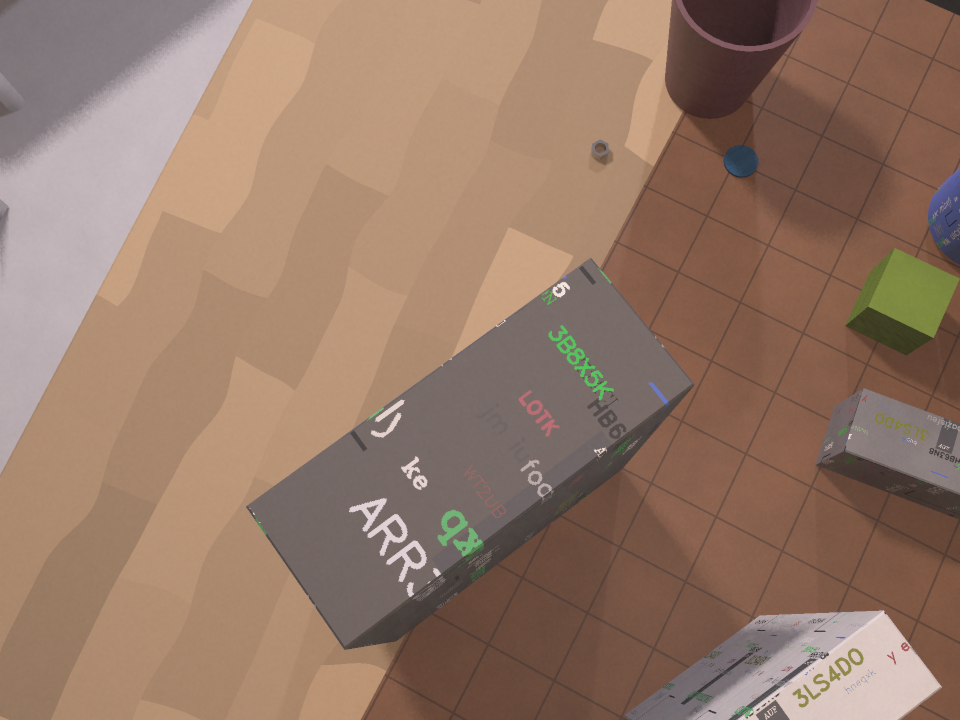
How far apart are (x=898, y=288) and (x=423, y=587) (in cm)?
33.7

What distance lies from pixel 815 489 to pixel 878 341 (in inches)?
3.65

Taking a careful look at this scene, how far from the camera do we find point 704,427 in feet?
1.90

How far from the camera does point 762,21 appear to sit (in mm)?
596

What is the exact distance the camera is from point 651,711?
1.643ft

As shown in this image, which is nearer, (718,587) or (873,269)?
(718,587)

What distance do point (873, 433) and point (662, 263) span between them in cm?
15.0

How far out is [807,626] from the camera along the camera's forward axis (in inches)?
17.52

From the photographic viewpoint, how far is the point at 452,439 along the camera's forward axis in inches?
14.47

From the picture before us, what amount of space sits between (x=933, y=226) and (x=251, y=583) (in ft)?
1.40

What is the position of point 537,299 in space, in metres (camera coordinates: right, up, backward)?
(0.021, 0.022, -0.380)

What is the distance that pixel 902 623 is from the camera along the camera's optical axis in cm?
55.3

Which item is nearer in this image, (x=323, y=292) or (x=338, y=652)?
(x=338, y=652)

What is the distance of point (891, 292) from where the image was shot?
1.835 ft

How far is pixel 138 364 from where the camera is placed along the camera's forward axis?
592 millimetres

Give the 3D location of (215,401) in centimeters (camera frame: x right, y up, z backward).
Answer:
(-14.7, -2.3, -58.7)

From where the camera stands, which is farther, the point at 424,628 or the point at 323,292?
the point at 323,292
